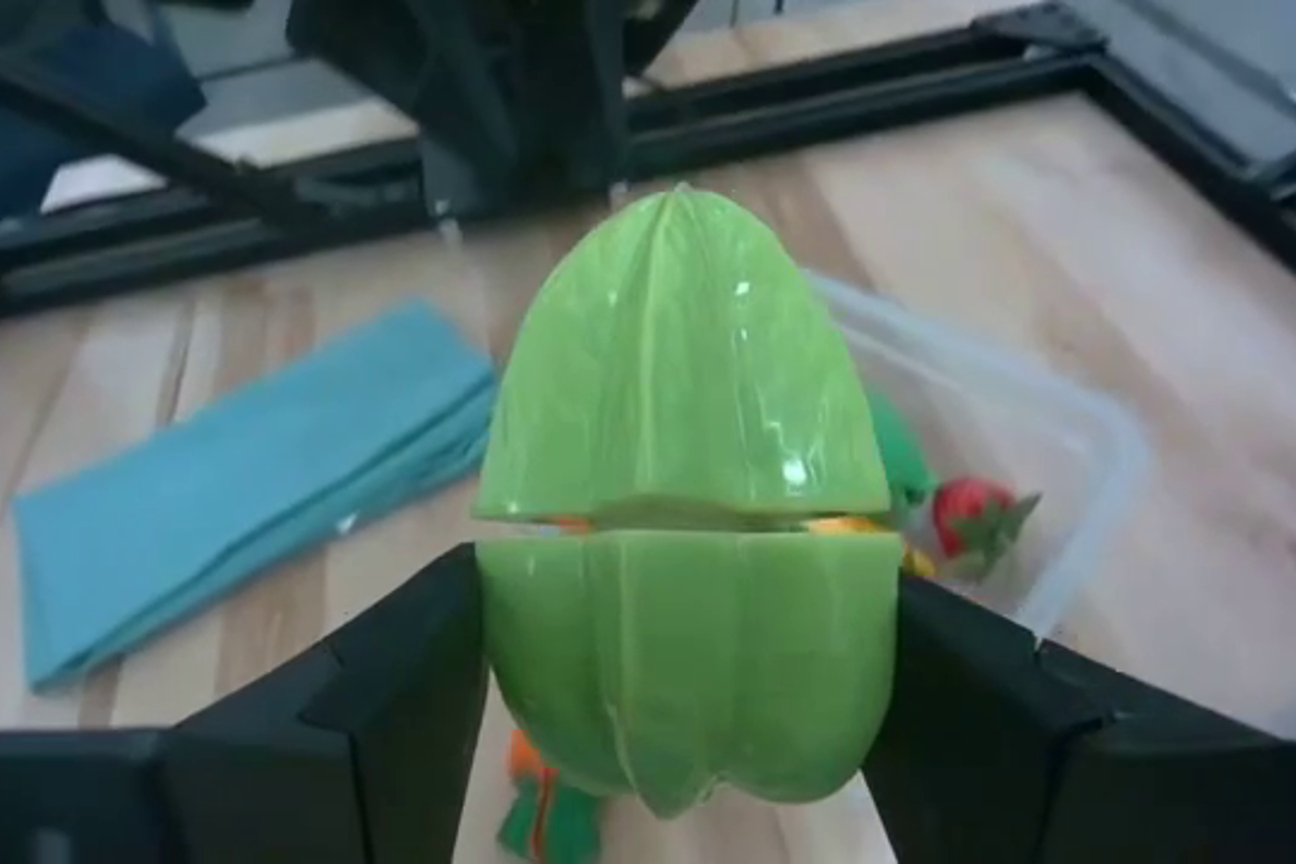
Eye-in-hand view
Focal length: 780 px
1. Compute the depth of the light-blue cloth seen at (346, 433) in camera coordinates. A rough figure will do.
It's roughly 15in from the lens.
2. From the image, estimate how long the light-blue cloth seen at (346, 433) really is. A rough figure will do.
9in, roughly.
